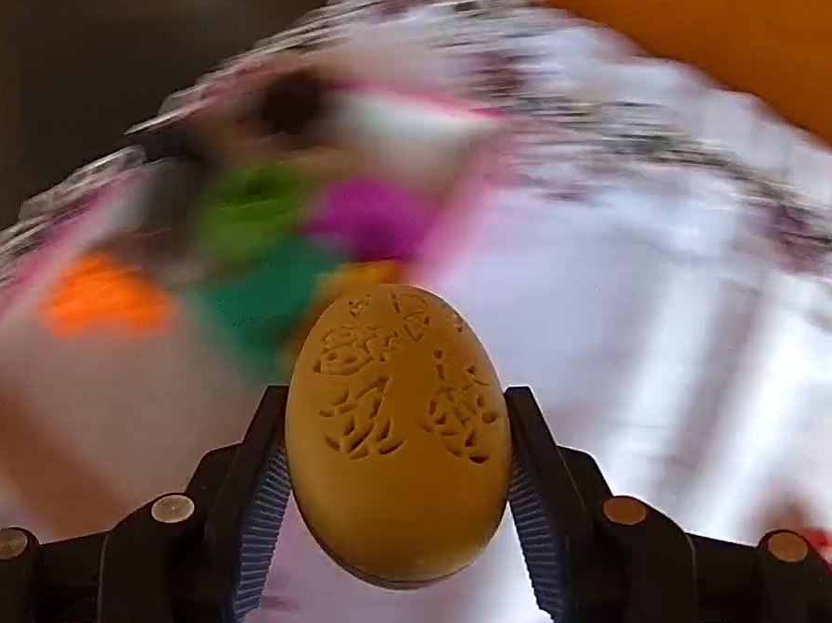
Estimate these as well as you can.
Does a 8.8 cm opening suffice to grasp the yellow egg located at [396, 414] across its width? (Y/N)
Y

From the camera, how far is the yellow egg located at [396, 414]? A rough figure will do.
10 cm

